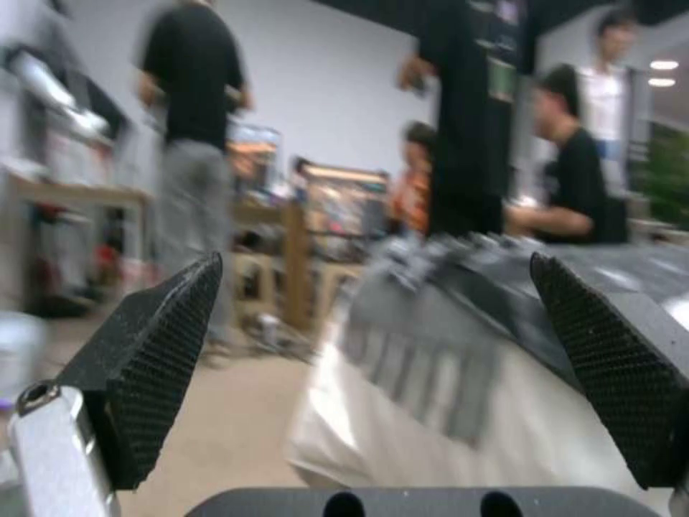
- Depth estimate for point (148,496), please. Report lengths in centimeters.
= 95.6
